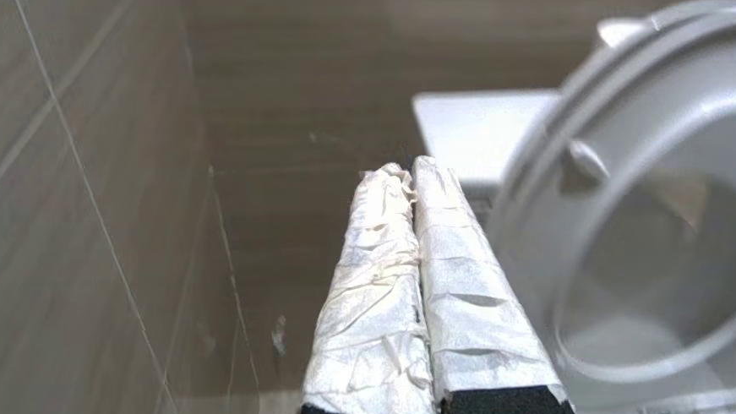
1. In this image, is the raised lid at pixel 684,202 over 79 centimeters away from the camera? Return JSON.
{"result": false}
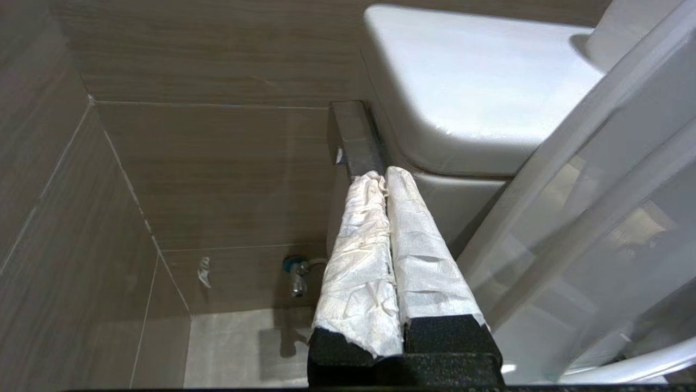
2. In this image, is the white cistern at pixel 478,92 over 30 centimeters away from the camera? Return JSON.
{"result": false}
